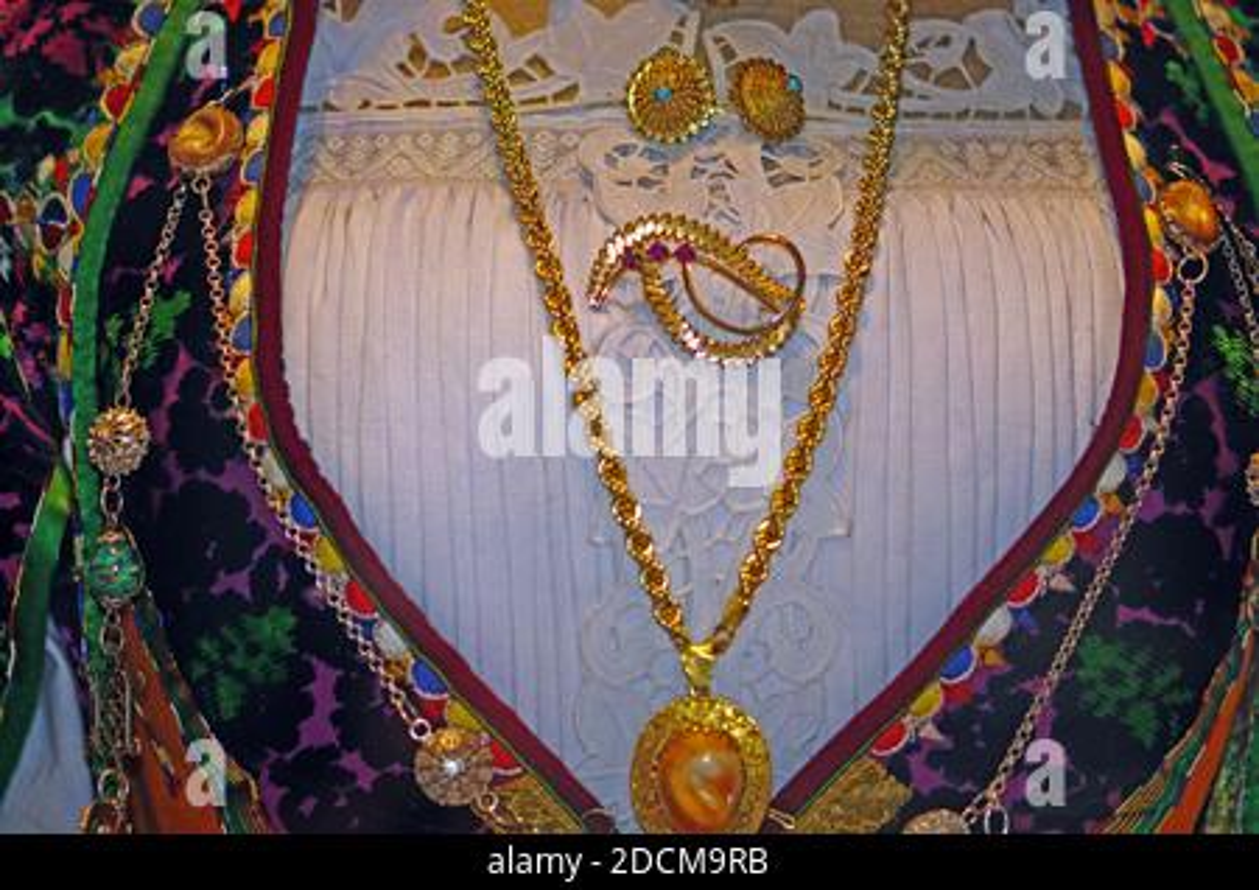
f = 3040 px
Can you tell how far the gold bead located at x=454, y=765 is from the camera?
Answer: approximately 72.4 cm
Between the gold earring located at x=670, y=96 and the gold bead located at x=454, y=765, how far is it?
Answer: approximately 17.3 cm
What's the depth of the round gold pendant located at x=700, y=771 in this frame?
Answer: approximately 72.1 cm
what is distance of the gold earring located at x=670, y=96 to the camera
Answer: approximately 75.1 cm
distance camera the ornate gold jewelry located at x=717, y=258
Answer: approximately 73.4 cm
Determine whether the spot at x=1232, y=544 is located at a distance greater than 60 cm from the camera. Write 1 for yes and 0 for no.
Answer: 1
